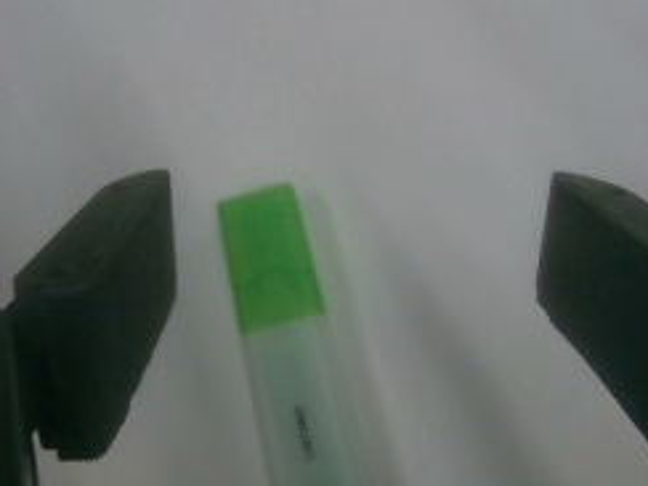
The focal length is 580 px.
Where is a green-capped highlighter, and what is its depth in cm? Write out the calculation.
Pixel: (274, 290)
Opposite edges: (244, 350), (327, 332)
Apparent size = sqrt((327 - 244)**2 + (350 - 332)**2) = 85 px
True size ~ 2.3 cm
Distance from the camera = focal length * true size / apparent size = 580 * 2.3 / 85 = 15.7 cm
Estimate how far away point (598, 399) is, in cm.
15.1
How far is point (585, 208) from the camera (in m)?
0.085
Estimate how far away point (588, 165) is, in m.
0.176
